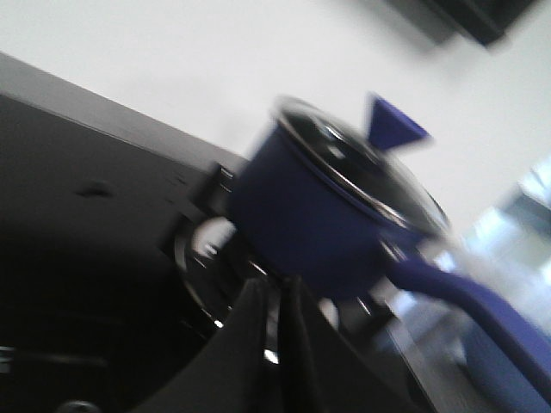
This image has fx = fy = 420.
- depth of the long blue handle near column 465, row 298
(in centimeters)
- 22.6 cm.
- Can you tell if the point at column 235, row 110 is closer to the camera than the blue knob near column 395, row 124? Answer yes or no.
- No.
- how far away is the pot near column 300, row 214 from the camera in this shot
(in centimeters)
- 27.5 cm.
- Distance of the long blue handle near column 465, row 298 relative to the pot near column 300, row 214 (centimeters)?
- 10.5 cm.
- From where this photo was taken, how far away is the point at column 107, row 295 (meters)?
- 0.287 m.
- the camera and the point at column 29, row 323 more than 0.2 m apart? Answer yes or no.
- Yes.
